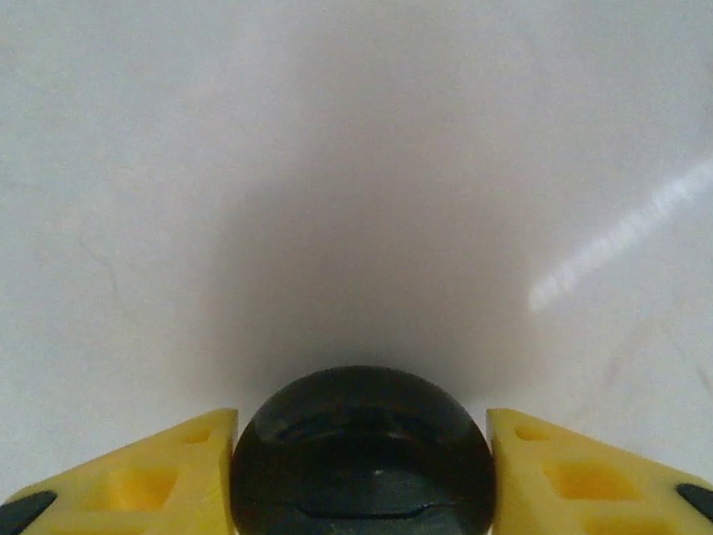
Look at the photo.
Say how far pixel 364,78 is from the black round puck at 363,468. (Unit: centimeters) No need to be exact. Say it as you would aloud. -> Six centimetres.
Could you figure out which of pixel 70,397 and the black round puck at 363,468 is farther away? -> Pixel 70,397.
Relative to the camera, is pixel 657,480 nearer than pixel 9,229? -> Yep.
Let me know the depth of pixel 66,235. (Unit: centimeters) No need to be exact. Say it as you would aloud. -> Nine centimetres.
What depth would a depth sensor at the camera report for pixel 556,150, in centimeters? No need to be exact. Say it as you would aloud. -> Eight centimetres.
